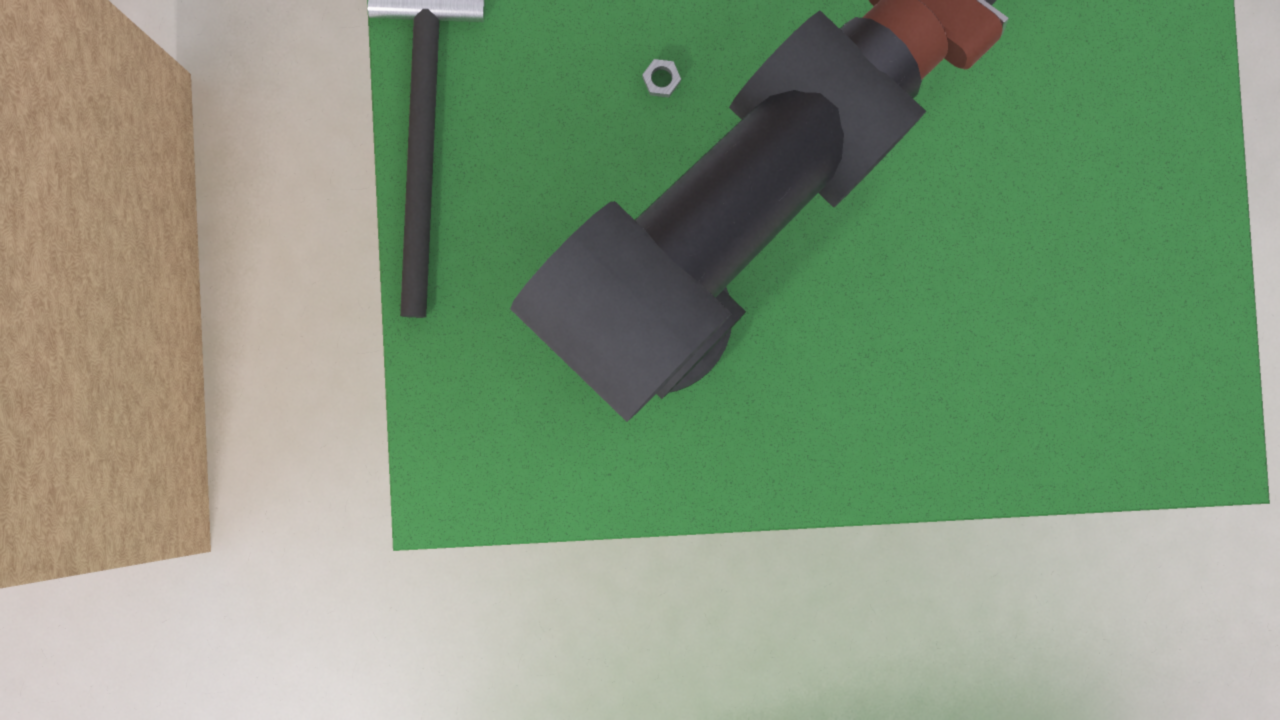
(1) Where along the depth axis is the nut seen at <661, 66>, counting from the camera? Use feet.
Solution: 6.5 ft
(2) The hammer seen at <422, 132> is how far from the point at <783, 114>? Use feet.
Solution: 1.5 ft
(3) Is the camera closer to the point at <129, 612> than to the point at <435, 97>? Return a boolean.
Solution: False
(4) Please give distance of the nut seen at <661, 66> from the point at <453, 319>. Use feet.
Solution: 1.0 ft
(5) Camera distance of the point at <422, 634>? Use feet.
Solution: 8.9 ft
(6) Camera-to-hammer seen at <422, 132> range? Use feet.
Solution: 6.4 ft
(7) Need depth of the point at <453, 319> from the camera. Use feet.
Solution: 6.5 ft
